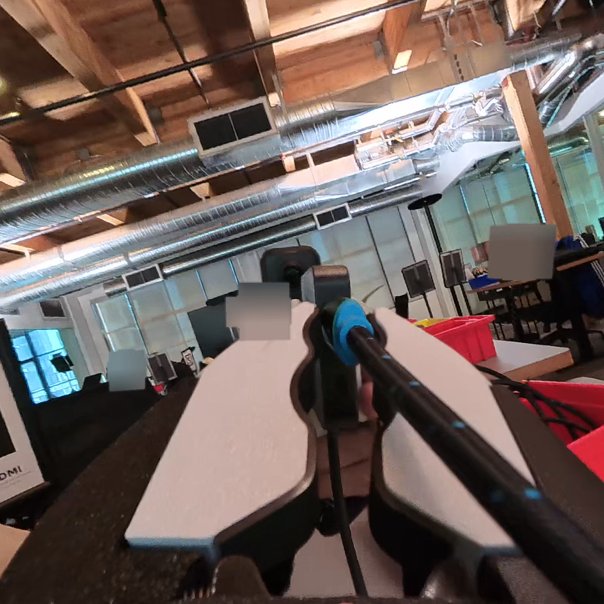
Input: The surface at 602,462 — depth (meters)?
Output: The surface at 602,462 sits about 0.361 m away.
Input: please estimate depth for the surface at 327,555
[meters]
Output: 0.511 m, roughly.
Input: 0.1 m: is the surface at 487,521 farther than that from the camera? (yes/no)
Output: no
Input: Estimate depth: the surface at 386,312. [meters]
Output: Its depth is about 0.120 m.
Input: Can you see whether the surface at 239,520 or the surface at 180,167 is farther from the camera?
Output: The surface at 180,167, by depth.
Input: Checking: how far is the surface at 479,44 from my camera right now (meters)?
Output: Close to 4.312 m.
